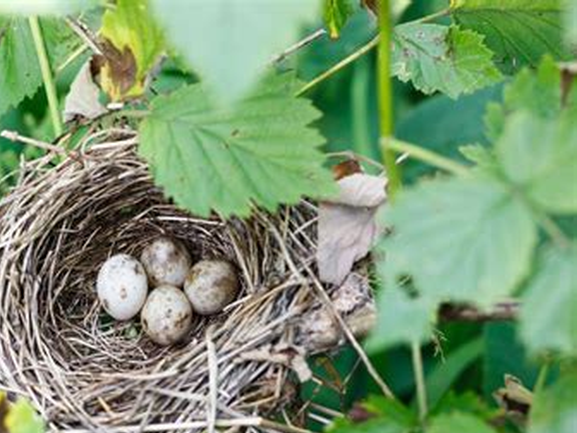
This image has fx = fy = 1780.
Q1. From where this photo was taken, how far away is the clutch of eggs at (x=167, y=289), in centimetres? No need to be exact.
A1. 50 cm.

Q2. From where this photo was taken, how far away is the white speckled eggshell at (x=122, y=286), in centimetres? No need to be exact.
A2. 50 cm.

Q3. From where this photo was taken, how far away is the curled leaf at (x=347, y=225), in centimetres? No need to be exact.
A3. 42 cm.

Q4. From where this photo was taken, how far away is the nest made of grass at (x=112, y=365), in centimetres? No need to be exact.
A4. 48 cm.

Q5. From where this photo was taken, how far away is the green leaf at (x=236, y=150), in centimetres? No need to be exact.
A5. 41 cm.

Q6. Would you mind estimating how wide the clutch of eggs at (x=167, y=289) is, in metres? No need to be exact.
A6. Best guess: 0.04 m.

